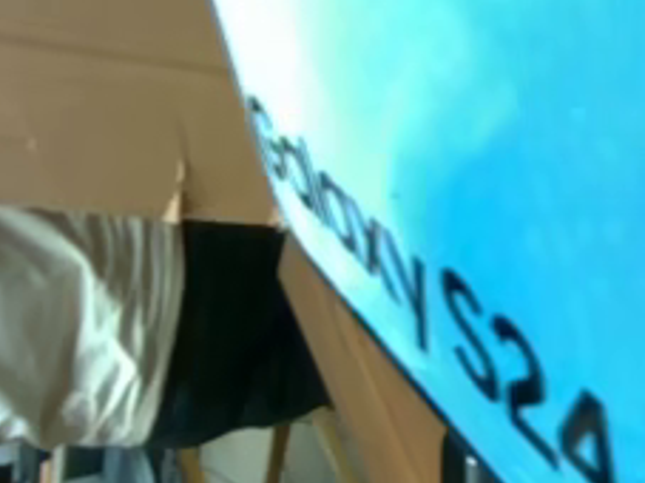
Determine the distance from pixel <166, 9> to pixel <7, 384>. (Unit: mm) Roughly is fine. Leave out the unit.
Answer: 527
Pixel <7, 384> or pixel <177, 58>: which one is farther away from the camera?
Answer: pixel <7, 384>
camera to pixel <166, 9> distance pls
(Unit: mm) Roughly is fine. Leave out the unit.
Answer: 819
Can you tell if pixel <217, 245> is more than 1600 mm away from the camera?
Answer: No.
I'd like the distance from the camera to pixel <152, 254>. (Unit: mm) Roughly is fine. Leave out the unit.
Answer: 1183
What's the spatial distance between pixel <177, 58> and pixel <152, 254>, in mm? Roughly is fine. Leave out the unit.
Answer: 390
